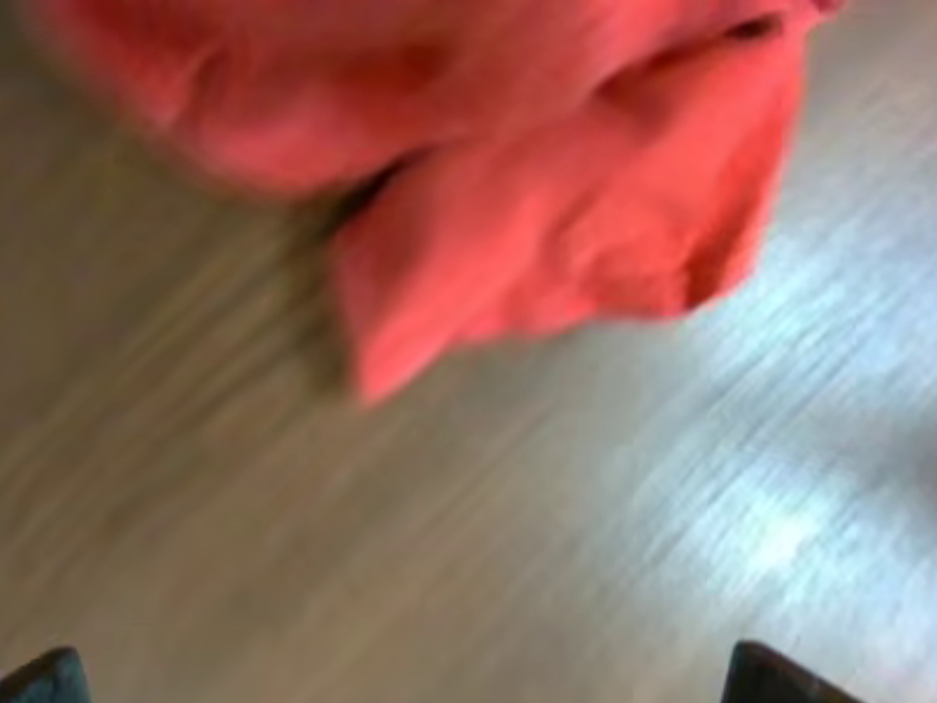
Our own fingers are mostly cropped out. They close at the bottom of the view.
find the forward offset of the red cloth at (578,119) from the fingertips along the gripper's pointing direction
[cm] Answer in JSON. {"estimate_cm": 16.0}
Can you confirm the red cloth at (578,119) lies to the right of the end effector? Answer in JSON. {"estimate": true}
